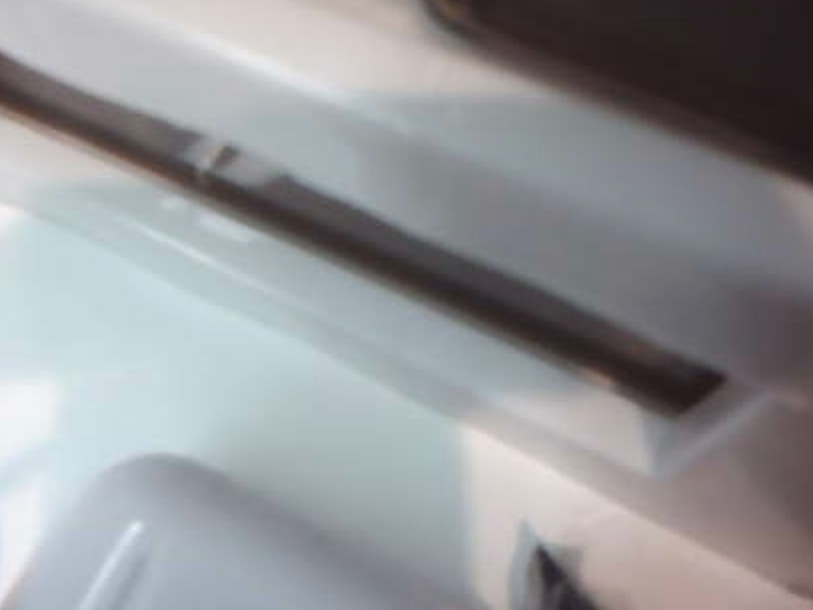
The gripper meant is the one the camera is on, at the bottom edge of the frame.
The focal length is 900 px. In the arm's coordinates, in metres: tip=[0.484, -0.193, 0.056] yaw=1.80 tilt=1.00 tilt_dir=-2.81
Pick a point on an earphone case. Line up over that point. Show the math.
Earphone case: pixel (252, 597)
Spot straight below the gripper: (267, 606)
Error right in the picture: about -0.002 m
Error up in the picture: about 0.001 m
Picture right, in the arm's axes = (cos(yaw), sin(yaw)) = (cos(1.80), sin(1.80)) = (-0.227, 0.974)
Picture up, in the arm's axes = (-sin(yaw), cos(yaw)) = (-0.974, -0.227)
Move = error right * picture right + error up * picture up = -0.002 * (-0.227, 0.974) + 0.001 * (-0.974, -0.227) = (-0.001, -0.002) m
Target = tip + move = (0.484, -0.193) + (-0.001, -0.002) = (0.483, -0.195) m
Distance to move = sqrt((-0.001)^2 + (-0.002)^2) = 0.002 m
Lined up already (within 0.02 m)? 0.002 < 0.02, so yes
